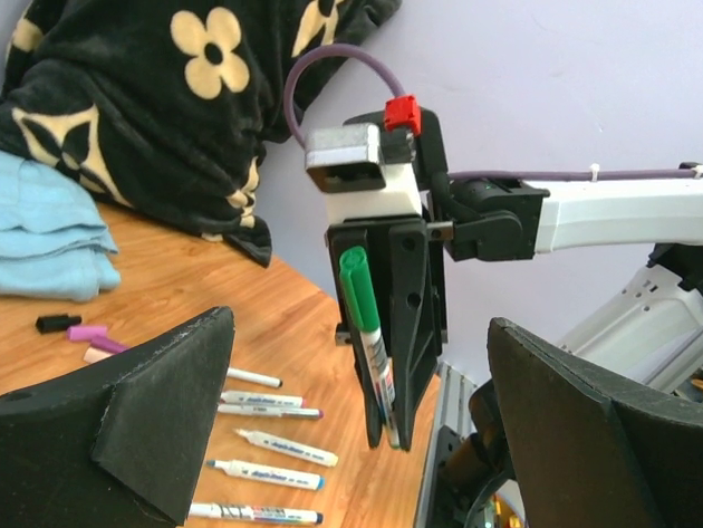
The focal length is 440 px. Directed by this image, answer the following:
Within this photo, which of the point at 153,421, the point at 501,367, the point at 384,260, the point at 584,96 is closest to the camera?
the point at 153,421

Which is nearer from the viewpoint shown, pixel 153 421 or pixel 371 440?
pixel 153 421

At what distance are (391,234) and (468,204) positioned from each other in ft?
0.365

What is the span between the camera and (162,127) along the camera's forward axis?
556 millimetres

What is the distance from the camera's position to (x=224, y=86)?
56.7 centimetres

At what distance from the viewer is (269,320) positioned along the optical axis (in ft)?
1.971

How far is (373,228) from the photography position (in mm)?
261

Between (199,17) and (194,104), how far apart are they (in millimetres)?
102

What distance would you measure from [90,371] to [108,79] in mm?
561

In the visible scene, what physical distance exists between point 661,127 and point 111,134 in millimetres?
769

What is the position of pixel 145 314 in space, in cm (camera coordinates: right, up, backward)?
(-22.3, -5.4, -47.4)

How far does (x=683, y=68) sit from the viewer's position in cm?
61.4

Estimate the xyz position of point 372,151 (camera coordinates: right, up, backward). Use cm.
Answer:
(1.1, 5.9, -22.9)

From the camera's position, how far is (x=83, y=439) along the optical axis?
0.233ft

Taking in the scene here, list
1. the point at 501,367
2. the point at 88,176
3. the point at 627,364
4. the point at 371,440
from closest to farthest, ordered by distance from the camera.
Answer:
the point at 501,367
the point at 371,440
the point at 627,364
the point at 88,176

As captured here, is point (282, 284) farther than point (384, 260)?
Yes

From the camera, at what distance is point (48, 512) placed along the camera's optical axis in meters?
0.068

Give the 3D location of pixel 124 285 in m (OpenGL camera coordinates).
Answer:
(-0.256, -0.024, -0.493)

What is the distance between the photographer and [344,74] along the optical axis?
0.750 m

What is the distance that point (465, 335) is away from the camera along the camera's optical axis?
79.9 cm

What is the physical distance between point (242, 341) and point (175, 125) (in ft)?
0.945

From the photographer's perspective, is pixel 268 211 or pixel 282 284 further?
pixel 268 211

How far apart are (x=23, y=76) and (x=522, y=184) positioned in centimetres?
62.1
